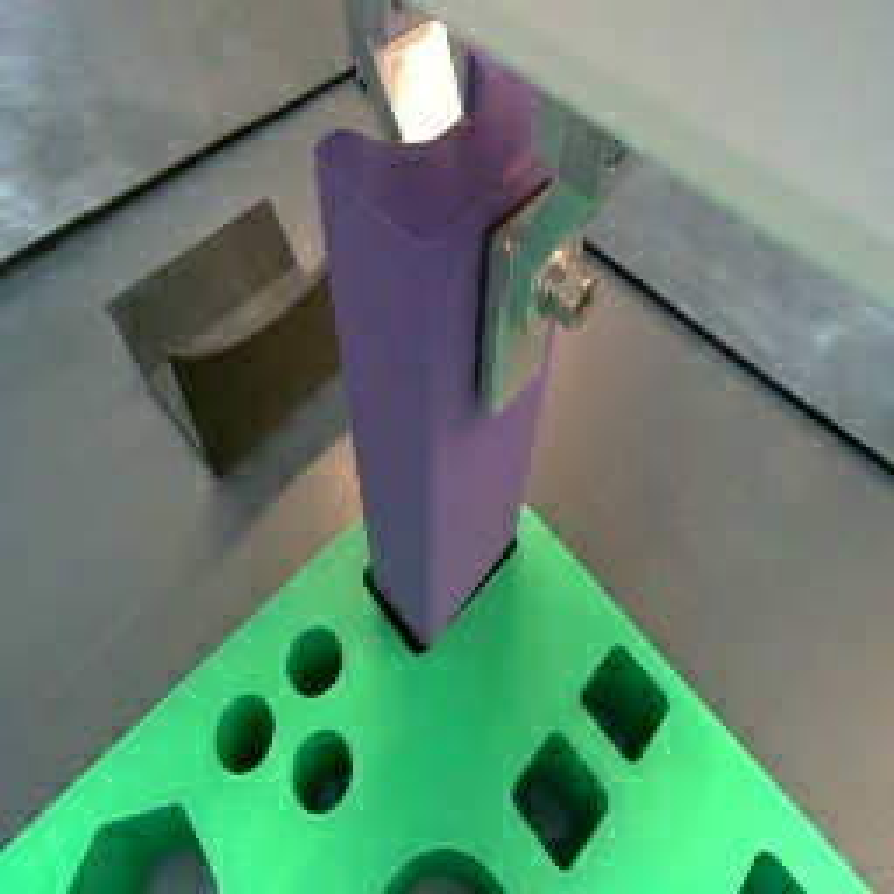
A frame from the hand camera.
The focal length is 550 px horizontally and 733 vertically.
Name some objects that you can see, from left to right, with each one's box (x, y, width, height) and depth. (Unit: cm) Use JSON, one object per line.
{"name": "green board with holes", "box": [0, 513, 866, 381], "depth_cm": 20.3}
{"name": "dark brown curved block", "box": [108, 203, 231, 272], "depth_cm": 36.1}

